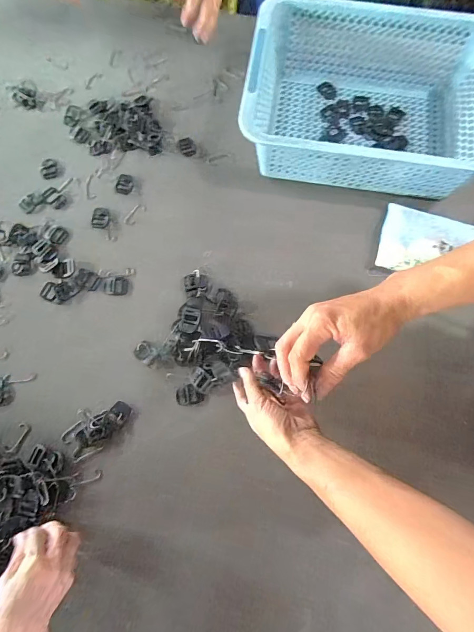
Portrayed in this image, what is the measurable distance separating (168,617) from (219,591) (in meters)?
0.069

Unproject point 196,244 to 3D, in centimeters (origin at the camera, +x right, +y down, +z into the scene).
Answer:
(-6.5, -11.6, 56.8)

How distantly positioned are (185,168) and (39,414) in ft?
1.490

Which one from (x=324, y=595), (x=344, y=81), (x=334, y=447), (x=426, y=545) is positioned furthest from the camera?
(x=344, y=81)

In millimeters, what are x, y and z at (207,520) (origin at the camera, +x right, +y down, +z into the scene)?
(-39, 266, 457)

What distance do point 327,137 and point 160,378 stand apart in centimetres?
51.1

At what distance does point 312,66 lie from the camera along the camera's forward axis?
646mm

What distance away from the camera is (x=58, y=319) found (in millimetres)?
534

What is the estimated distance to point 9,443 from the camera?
1.599 feet

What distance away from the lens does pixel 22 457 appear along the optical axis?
48.2cm

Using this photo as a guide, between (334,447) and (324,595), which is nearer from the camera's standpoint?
(334,447)

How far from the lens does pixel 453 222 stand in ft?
1.800

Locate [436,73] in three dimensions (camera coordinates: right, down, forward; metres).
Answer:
(0.360, -0.435, 0.630)

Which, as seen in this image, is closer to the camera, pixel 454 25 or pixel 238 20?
pixel 454 25

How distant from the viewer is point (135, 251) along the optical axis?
1.864 ft

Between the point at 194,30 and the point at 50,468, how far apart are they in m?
0.803

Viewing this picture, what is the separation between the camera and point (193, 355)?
1.669ft

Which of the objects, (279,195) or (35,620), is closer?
(35,620)

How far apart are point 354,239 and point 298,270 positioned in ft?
0.357

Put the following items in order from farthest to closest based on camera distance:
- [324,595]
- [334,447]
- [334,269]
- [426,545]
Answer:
1. [334,269]
2. [324,595]
3. [334,447]
4. [426,545]

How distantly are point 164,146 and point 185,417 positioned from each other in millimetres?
468

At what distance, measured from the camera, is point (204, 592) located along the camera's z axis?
1.425ft

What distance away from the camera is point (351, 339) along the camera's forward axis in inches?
11.71
